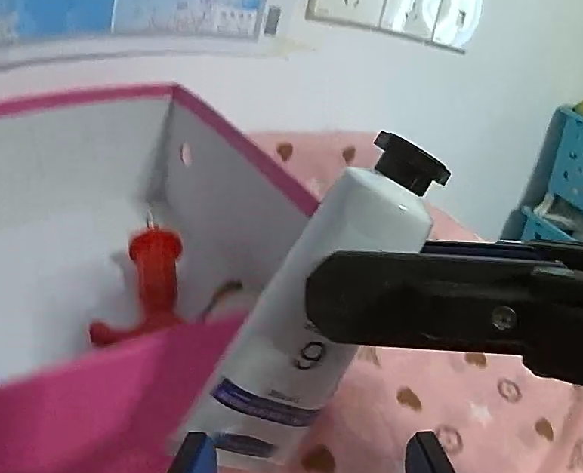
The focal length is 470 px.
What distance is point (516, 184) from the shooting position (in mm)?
789

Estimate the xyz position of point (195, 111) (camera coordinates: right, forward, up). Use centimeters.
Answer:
(-6.7, 32.0, 9.1)

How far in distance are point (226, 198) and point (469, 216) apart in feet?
1.878

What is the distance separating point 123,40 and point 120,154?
0.092 meters

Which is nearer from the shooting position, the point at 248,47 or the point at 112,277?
the point at 112,277

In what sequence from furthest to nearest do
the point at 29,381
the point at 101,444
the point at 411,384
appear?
the point at 411,384, the point at 101,444, the point at 29,381

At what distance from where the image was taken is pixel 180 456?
9.8cm

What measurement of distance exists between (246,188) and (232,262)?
0.054m

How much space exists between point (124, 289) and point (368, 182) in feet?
0.773

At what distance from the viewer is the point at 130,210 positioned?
368mm

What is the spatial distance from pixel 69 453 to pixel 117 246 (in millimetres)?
208

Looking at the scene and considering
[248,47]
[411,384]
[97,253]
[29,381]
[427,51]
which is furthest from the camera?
[427,51]

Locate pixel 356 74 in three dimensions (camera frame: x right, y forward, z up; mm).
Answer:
(66, 470, 174)

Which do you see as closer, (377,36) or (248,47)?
(248,47)

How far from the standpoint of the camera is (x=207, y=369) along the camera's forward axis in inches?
6.23

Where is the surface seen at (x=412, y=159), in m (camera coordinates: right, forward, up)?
(0.027, 0.104, 0.018)

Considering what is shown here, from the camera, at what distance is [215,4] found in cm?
35.2

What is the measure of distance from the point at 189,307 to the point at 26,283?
11.6cm

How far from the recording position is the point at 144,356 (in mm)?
134

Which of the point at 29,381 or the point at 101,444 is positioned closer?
the point at 29,381

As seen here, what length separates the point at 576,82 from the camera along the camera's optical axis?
0.719m

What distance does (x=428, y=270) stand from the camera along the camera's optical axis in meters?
0.078

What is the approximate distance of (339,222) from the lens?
99 mm
